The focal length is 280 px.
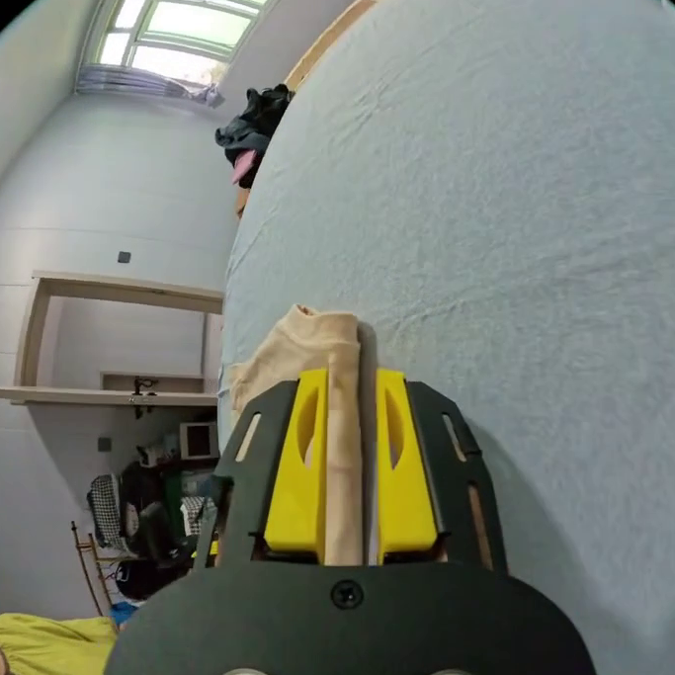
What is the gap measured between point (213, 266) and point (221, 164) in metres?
1.416

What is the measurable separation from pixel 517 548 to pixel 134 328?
3.109 meters

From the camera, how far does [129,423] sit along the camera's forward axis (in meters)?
1.731

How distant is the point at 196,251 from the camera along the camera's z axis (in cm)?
262.2

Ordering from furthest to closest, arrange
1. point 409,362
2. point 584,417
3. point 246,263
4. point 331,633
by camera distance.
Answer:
point 246,263
point 409,362
point 584,417
point 331,633

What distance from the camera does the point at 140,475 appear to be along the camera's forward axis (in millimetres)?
1334

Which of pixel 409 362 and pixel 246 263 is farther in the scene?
pixel 246 263

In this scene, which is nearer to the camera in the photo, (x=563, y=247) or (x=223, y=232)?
(x=563, y=247)

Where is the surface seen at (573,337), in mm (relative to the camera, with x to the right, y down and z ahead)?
(101, -4, 93)

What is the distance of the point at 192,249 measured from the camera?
260.5 cm

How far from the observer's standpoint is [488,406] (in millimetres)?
123

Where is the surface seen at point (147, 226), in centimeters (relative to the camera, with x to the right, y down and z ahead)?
(-191.3, -119.1, 236.9)

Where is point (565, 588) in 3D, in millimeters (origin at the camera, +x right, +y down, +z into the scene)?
(109, 113, 64)

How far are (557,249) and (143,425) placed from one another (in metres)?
2.426

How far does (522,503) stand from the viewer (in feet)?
0.314

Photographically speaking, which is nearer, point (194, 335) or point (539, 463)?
point (539, 463)

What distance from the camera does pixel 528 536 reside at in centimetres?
8.7

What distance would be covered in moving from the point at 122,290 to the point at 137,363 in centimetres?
71.7

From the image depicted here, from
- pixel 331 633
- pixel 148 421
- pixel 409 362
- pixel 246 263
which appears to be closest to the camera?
pixel 331 633

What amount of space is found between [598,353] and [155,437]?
240.1 cm

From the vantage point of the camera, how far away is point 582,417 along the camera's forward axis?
3.31 inches

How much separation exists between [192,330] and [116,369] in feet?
2.867

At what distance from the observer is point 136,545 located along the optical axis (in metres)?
1.077
